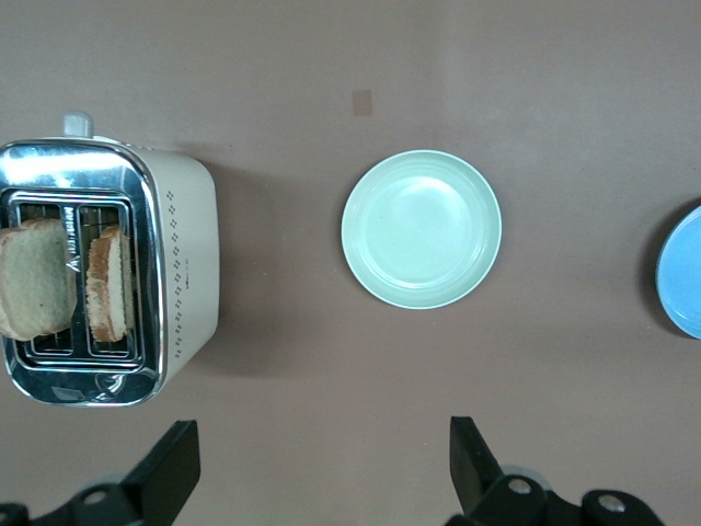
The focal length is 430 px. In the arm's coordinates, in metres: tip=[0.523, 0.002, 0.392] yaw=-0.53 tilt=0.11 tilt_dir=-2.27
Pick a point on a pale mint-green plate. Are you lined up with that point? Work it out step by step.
Pale mint-green plate: pixel (422, 218)
Spot straight below the gripper: (351, 257)
Offset right in the image ≈ 0.091 m
Offset up in the image ≈ 0.045 m
Image right, in the arm's axes = (cos(yaw), sin(yaw)) = (cos(-0.53), sin(-0.53)) = (0.863, -0.506)
Image up, in the arm's axes = (-sin(yaw), cos(yaw)) = (0.506, 0.863)
Move = offset right × image right + offset up × image up = 0.091 × (0.863, -0.506) + 0.045 × (0.506, 0.863) = (0.101, -0.007) m
New position = tip + move = (0.523, 0.002) + (0.101, -0.007) = (0.624, -0.005) m
Length of the move = √(0.101² + (-0.007)²) = 0.101 m
Lined up (within 0.02 m)? 0.101 ≥ 0.02, so no
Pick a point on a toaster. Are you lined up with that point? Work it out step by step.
Toaster: pixel (93, 183)
Spot straight below the gripper: (351, 257)
Offset right in the image ≈ -0.216 m
Offset up in the image ≈ 0.097 m
Image right, in the arm's axes = (cos(yaw), sin(yaw)) = (cos(-0.53), sin(-0.53)) = (0.863, -0.506)
Image up, in the arm's axes = (-sin(yaw), cos(yaw)) = (0.506, 0.863)
Move = offset right × image right + offset up × image up = -0.216 × (0.863, -0.506) + 0.097 × (0.506, 0.863) = (-0.137, 0.193) m
New position = tip + move = (0.523, 0.002) + (-0.137, 0.193) = (0.386, 0.195) m
Length of the move = √((-0.137)² + 0.193²) = 0.237 m
Lined up (within 0.02 m)? 0.237 ≥ 0.02, so no
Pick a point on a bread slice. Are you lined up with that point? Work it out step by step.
Bread slice: pixel (37, 284)
Spot straight below the gripper: (351, 257)
Offset right in the image ≈ -0.272 m
Offset up in the image ≈ 0.011 m, ignoring height (the point only appears below the landing spot because of the viewpoint)
Image right, in the arm's axes = (cos(yaw), sin(yaw)) = (cos(-0.53), sin(-0.53)) = (0.863, -0.506)
Image up, in the arm's axes = (-sin(yaw), cos(yaw)) = (0.506, 0.863)
Move = offset right × image right + offset up × image up = -0.272 × (0.863, -0.506) + 0.011 × (0.506, 0.863) = (-0.229, 0.147) m
New position = tip + move = (0.523, 0.002) + (-0.229, 0.147) = (0.294, 0.149) m
Length of the move = √((-0.229)² + 0.147²) = 0.272 m
Lined up (within 0.02 m)? 0.272 ≥ 0.02, so no
